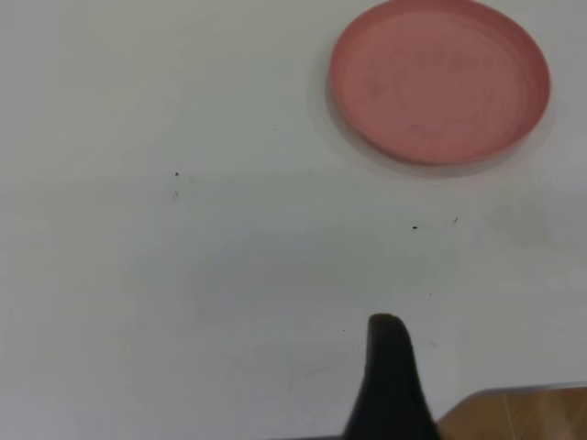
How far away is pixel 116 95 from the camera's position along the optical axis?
1.756 feet

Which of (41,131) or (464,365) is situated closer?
(464,365)

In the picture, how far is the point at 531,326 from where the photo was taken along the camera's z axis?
1.420ft

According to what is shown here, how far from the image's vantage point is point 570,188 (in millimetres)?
484

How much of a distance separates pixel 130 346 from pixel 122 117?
0.216 meters

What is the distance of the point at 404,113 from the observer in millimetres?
519

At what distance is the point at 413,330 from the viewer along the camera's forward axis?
43.3cm

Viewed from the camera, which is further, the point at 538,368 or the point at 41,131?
the point at 41,131

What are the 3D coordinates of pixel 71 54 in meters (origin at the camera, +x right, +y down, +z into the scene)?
(-0.224, -0.170, 0.557)

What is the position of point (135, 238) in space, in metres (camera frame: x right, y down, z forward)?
(-0.137, 0.010, 0.471)

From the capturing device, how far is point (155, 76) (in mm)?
544

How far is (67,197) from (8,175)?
6.0 cm

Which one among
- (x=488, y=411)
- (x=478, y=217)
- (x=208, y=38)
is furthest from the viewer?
(x=208, y=38)

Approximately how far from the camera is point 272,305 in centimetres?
44.3

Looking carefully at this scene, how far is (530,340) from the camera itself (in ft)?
1.406

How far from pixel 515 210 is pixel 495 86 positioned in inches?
5.09

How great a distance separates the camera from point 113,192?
49.0cm

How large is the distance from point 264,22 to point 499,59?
233 millimetres

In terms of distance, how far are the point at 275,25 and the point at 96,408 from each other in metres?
0.391

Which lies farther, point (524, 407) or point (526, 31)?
point (526, 31)

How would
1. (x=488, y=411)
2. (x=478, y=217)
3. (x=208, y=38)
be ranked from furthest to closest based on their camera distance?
(x=208, y=38), (x=478, y=217), (x=488, y=411)

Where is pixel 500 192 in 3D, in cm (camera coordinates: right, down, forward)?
(17.1, -2.9, 48.3)

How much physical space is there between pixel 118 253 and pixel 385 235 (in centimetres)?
22.1
